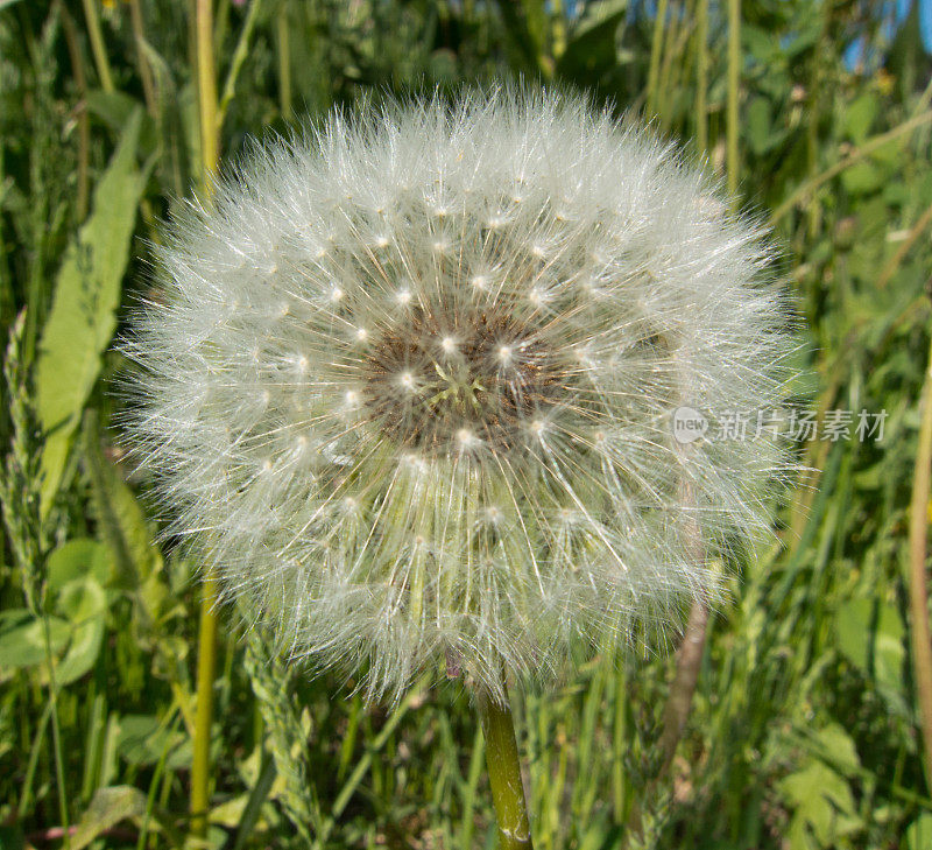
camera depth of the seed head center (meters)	0.077
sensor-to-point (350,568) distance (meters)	0.078
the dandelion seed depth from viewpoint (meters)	0.077
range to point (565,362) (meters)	0.079
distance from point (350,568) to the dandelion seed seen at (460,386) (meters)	0.015
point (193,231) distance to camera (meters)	0.086
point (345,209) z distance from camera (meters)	0.085
